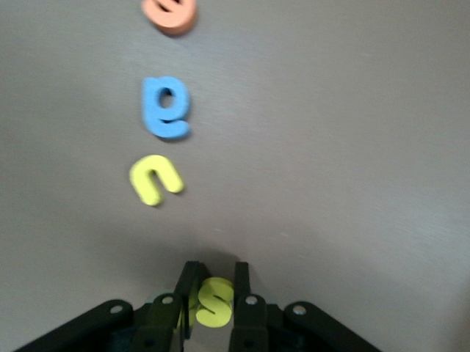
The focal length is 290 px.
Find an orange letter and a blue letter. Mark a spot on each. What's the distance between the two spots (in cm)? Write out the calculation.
Orange letter: pixel (170, 14), depth ≈ 15.3 cm
Blue letter: pixel (165, 107), depth ≈ 16.0 cm
Difference in the image plane ≈ 4.9 cm
Depth difference = 16.0 - 15.3 = 0.7 cm
Distance = √(difference in the image plane² + depth difference²) = √(4.9² + 0.7²) = 4.9 cm
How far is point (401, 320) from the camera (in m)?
0.16
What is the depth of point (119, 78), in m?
0.16
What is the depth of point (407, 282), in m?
0.16
